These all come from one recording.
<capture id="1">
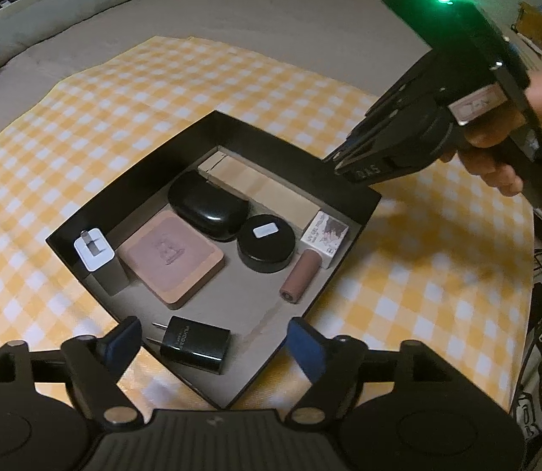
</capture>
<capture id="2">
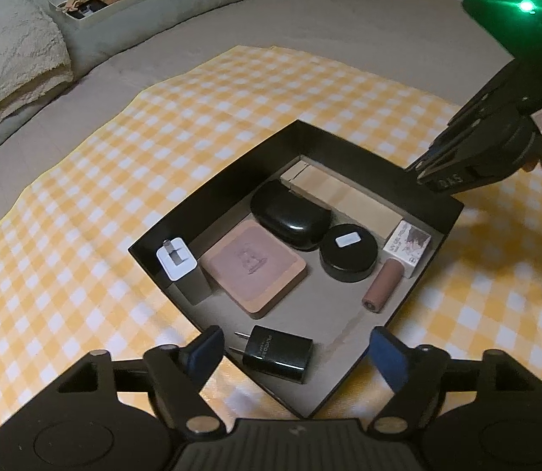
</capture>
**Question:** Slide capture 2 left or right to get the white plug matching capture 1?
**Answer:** left

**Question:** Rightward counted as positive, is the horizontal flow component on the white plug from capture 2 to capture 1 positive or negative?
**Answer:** negative

